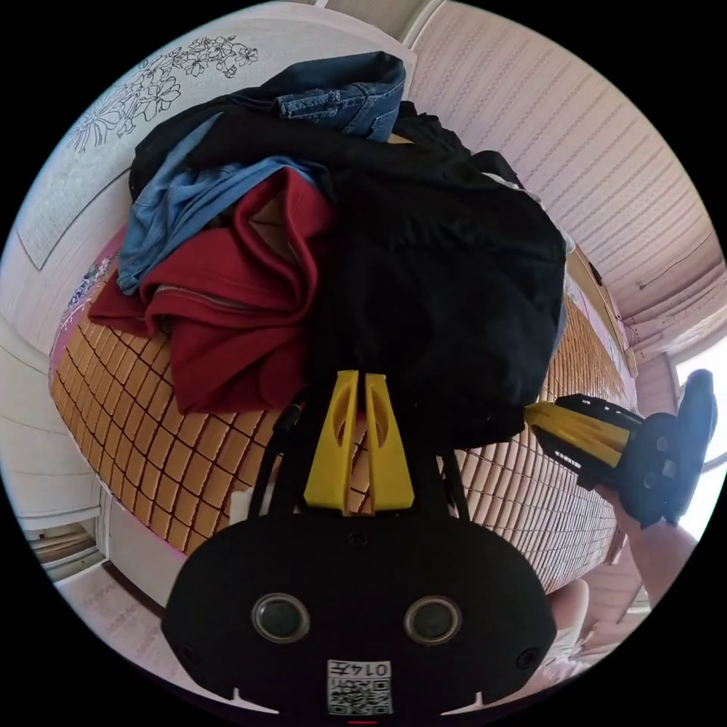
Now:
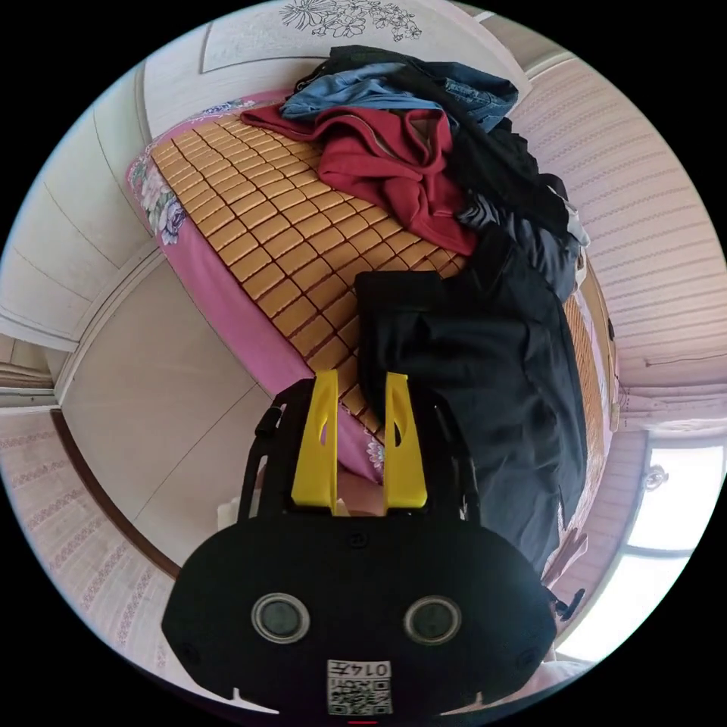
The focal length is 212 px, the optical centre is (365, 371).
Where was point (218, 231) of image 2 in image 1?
[153, 519]
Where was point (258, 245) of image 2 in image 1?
[191, 528]
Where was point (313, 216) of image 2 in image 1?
[213, 472]
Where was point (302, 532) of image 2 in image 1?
on the gripper
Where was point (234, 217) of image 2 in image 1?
[153, 501]
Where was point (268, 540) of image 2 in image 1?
on the gripper
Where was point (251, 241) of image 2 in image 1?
[184, 526]
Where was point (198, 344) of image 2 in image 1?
hidden
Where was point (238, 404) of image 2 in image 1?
hidden
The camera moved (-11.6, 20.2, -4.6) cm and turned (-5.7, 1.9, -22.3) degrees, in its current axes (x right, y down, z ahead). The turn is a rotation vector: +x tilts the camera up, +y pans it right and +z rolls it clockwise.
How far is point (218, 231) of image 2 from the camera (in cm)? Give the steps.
Same point in image 1: (153, 519)
Lens distortion: too large to triangulate
Depth ≈ 16.8 cm
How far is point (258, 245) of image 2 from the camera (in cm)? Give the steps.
Same point in image 1: (191, 528)
Lens distortion: too large to triangulate
Depth ≈ 18.7 cm
